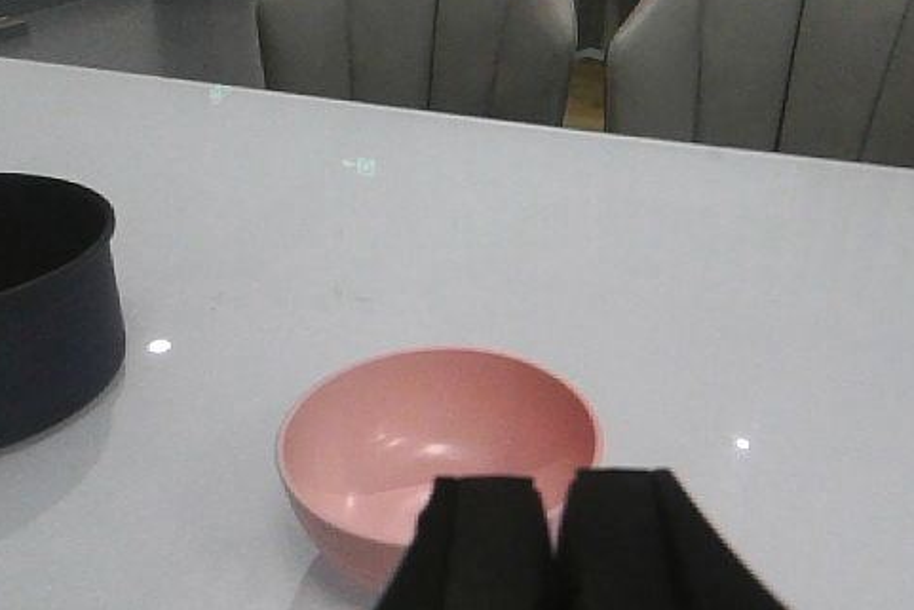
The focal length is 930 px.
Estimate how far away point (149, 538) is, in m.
0.41
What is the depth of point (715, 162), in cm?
86.6
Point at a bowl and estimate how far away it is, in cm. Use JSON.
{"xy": [396, 422], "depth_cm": 43.8}
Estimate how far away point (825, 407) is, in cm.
52.2
